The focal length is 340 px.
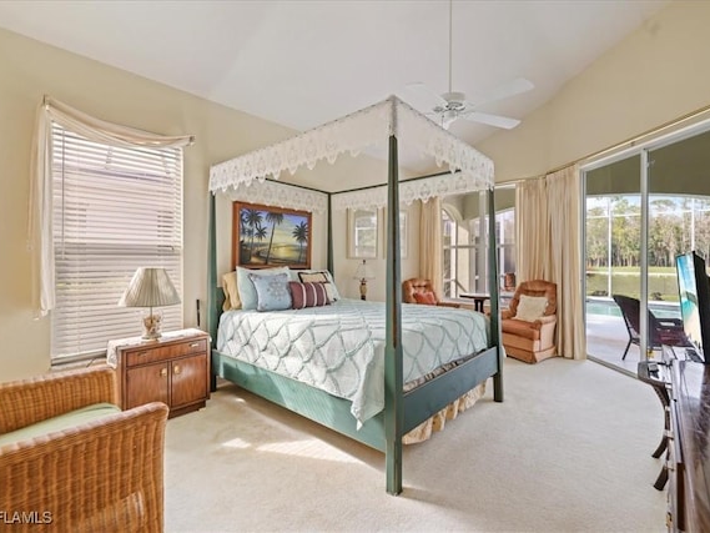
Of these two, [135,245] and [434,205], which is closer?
[135,245]

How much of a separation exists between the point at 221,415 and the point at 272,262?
1.84 meters

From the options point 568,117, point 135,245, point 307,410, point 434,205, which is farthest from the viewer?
point 434,205

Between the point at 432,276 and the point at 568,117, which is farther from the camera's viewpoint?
the point at 432,276

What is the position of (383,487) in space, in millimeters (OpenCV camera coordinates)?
(171, 1292, 1967)

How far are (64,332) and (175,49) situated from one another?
2.55 meters

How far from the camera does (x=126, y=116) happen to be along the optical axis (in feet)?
10.2

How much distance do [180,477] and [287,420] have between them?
35.7 inches

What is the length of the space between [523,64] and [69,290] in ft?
16.7

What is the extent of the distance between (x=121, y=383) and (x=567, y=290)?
5077 millimetres

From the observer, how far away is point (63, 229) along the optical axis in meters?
2.80

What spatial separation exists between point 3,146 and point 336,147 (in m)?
2.43

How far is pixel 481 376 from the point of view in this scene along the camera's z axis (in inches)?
114

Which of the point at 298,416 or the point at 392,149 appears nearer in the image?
the point at 392,149

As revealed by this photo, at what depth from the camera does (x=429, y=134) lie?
7.79ft

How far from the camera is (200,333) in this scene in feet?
10.4

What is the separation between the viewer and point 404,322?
2617mm

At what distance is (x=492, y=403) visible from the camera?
3.12 m

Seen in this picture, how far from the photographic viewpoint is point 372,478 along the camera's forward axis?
2.05 m

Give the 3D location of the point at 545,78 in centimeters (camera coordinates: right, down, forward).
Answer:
(245, -241, 424)

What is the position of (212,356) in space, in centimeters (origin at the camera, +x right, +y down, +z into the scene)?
(-143, 91, 344)

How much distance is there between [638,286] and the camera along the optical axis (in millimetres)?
3825

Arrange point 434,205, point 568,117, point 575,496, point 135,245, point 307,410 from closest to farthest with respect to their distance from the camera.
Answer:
point 575,496, point 307,410, point 135,245, point 568,117, point 434,205
